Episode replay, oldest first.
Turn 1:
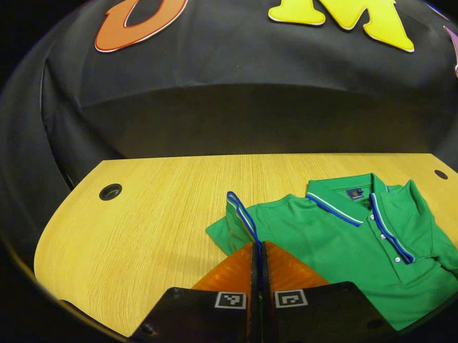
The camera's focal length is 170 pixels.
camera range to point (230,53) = 8 in
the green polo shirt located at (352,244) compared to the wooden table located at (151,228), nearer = the green polo shirt
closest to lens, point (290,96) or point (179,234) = point (179,234)
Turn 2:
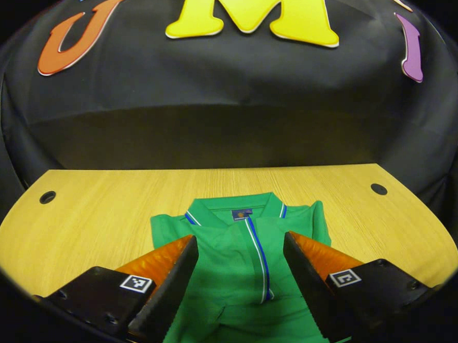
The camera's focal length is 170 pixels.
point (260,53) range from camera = 8 in
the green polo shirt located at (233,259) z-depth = 6 in
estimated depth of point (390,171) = 12 in
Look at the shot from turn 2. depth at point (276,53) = 8 in
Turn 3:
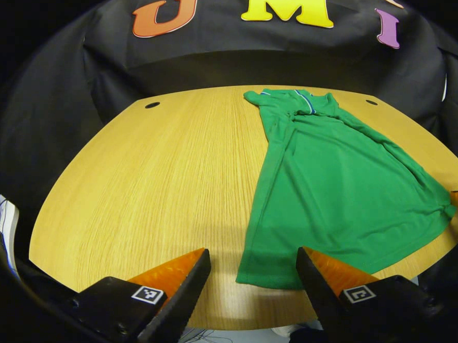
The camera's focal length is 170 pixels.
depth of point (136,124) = 15 in
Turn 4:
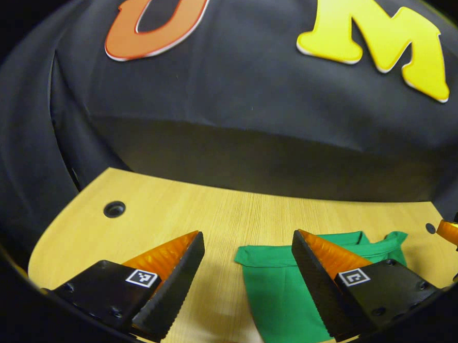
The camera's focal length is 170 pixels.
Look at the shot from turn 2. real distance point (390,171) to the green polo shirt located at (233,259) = 20 in
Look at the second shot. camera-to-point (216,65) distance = 8 in
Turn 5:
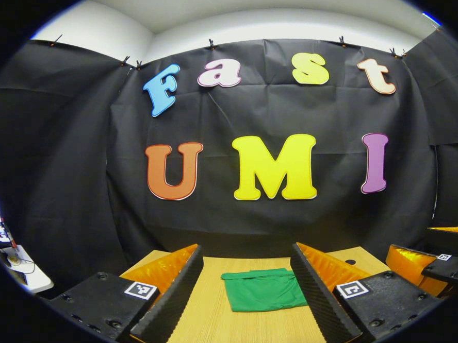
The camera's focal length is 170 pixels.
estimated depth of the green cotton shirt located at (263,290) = 16 in
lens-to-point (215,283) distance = 19 in
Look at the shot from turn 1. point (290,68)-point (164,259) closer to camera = point (164,259)
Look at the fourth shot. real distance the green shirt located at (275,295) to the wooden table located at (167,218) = 9 in
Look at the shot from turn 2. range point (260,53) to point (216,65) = 3 in
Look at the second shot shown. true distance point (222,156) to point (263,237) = 8 in
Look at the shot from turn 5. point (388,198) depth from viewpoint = 17 in
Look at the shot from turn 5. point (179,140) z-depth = 29 in
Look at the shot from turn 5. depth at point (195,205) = 27 in
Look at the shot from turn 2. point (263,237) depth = 7 in
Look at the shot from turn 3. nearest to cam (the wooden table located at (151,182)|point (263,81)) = the wooden table located at (151,182)
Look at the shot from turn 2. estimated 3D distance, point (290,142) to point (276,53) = 8 in
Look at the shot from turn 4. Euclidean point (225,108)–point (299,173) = 7 in
